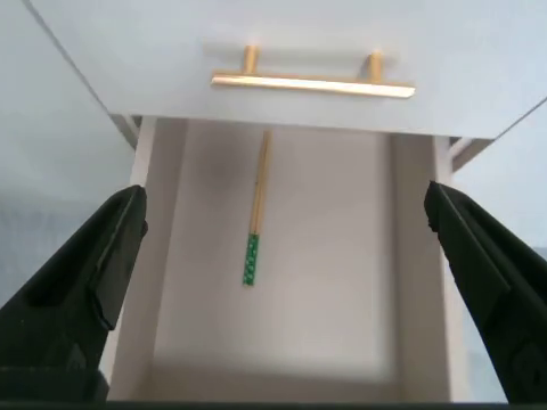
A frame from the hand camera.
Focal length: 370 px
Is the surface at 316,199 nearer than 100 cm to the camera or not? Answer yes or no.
yes
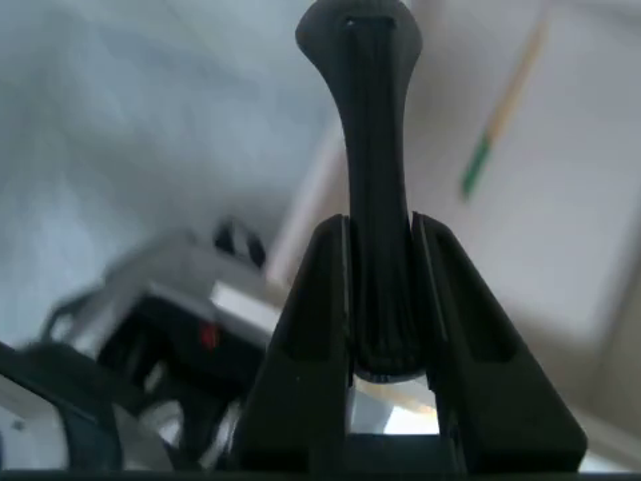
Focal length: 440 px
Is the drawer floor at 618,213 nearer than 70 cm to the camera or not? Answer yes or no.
yes
